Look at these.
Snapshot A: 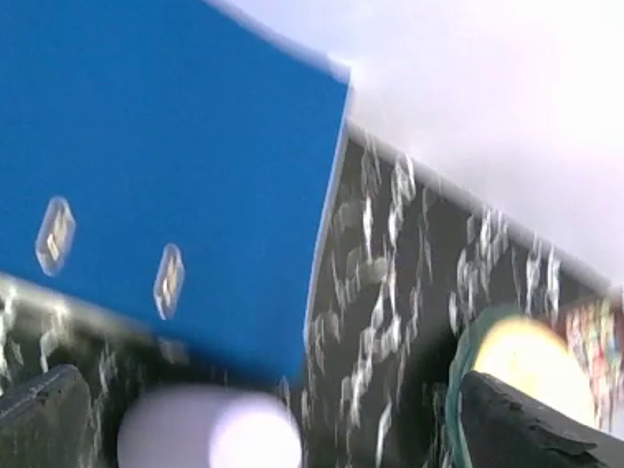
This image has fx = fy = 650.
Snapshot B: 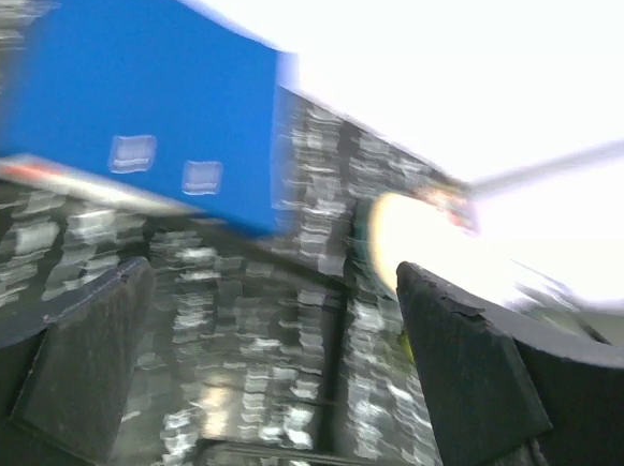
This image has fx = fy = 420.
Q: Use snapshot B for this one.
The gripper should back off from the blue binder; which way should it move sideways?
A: right
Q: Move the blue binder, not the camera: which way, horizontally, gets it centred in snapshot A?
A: right
